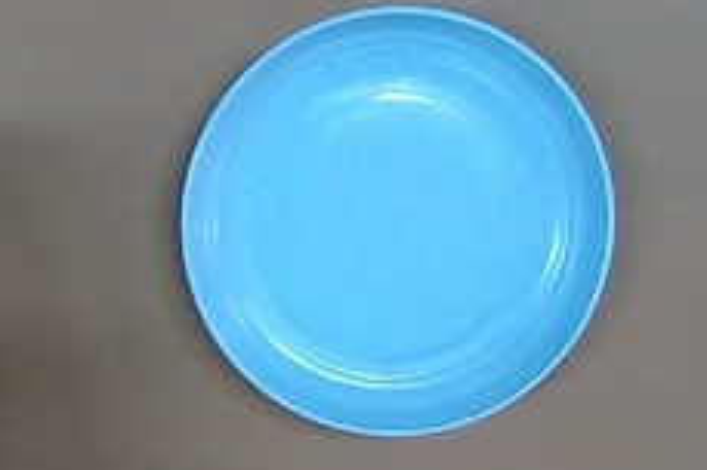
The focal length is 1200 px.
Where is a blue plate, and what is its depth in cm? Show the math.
Location: (399, 199)
Edge pixels: (183, 221), (612, 221)
Apparent size = 612 − 183 = 429 px
True size ≈ 19.9 cm
Distance from the camera = focal length × true size ÷ apparent size = 1200 × 19.9 ÷ 429 = 55.7 cm
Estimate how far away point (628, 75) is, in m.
0.56
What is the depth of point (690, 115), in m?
0.57
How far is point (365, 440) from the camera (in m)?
0.59
